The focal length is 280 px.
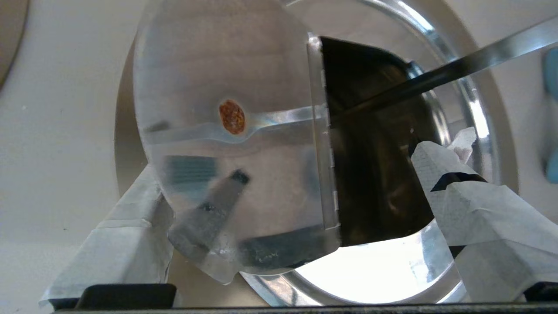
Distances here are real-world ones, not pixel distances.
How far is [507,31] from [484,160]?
15.1cm

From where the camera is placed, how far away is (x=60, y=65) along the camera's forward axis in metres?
0.141

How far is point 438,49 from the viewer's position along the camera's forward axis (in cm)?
22.6

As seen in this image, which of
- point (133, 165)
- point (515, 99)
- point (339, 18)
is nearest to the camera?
point (133, 165)

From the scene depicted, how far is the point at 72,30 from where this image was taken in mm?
144

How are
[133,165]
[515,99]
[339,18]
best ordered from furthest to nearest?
[515,99], [339,18], [133,165]

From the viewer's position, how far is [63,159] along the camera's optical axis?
0.459 ft

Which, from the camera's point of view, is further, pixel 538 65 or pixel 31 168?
pixel 538 65

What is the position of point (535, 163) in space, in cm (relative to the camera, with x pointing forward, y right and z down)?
(27.3, 25.0, 0.6)

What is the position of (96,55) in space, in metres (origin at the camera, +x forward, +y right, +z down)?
(0.148, -0.098, -0.055)

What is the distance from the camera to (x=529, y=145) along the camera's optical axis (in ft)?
0.898

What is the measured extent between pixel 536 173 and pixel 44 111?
0.393m

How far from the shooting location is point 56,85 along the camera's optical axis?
140mm

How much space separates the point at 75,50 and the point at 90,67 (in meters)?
0.011

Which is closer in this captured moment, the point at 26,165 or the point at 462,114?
the point at 26,165

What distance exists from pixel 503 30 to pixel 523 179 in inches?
5.98

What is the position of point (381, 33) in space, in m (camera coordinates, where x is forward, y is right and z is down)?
(0.212, 0.076, -0.094)

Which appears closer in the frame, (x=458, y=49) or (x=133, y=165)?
(x=133, y=165)

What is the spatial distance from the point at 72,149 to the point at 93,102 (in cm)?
2.7

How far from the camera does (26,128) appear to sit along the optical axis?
136 millimetres

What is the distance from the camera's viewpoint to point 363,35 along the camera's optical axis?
8.15 inches

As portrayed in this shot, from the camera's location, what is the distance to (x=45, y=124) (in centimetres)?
13.8

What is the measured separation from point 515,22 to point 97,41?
1.260 feet
